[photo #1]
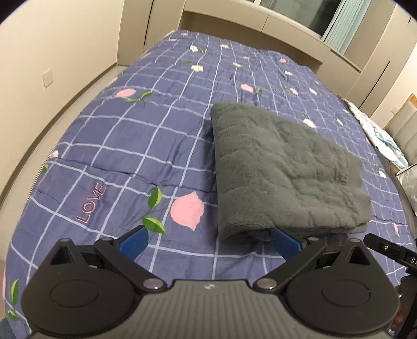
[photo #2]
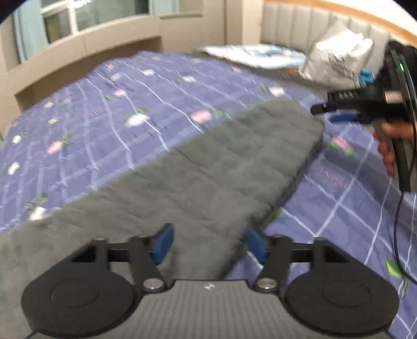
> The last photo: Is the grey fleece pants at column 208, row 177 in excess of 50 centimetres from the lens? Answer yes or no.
No.
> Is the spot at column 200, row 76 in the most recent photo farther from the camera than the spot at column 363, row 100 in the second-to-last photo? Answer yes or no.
No.
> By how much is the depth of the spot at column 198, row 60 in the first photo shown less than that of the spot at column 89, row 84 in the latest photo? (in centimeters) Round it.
15
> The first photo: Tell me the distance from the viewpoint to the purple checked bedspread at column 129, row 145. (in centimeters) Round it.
27
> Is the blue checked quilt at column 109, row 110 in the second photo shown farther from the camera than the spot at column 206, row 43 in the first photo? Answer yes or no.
No.
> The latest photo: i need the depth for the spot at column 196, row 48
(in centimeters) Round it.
161
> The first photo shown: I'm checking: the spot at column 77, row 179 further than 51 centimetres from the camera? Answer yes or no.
No.
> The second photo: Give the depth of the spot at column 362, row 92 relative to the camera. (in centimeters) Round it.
19
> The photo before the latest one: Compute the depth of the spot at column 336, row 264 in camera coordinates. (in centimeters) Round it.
6
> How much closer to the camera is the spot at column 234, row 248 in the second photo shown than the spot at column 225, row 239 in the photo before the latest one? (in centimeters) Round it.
5
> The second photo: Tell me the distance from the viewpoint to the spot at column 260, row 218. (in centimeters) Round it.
20
